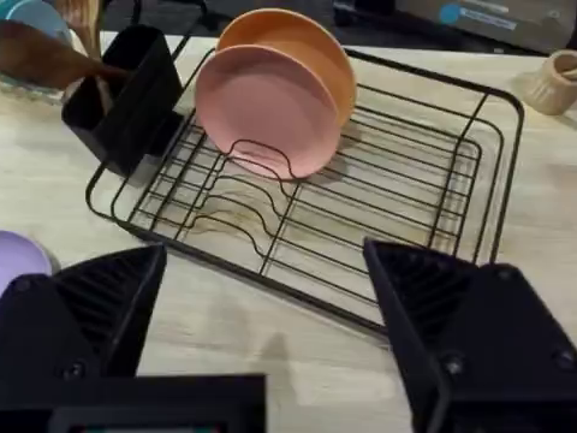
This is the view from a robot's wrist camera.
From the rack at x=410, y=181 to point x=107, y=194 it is 38.5 centimeters.
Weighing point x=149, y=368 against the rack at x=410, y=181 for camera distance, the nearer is point x=149, y=368.
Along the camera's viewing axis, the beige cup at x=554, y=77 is 56.0 centimeters out.
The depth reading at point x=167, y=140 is 54.4 centimeters.
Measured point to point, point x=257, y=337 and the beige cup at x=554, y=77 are 47.7 centimeters apart.
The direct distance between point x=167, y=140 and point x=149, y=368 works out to 27.2 centimeters.
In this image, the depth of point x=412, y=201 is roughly 55.0 centimeters.
